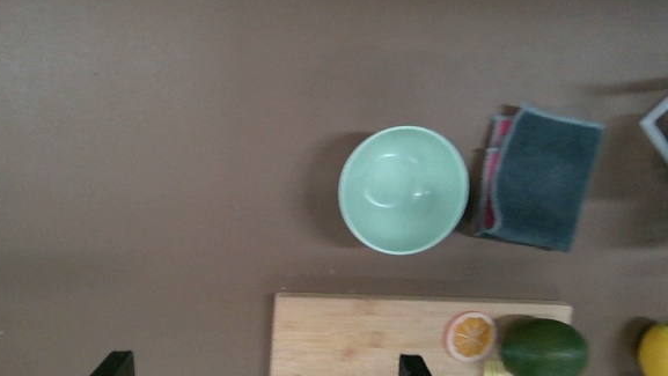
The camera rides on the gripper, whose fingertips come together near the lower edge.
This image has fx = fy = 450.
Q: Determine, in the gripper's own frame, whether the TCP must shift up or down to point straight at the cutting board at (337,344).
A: down
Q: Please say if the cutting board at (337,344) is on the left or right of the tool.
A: right
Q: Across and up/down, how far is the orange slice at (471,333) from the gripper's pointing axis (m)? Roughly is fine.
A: right by 0.20 m, down by 0.12 m
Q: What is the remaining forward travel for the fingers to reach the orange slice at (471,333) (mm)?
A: approximately 306 mm
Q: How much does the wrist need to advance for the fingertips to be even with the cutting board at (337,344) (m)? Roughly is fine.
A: approximately 0.30 m
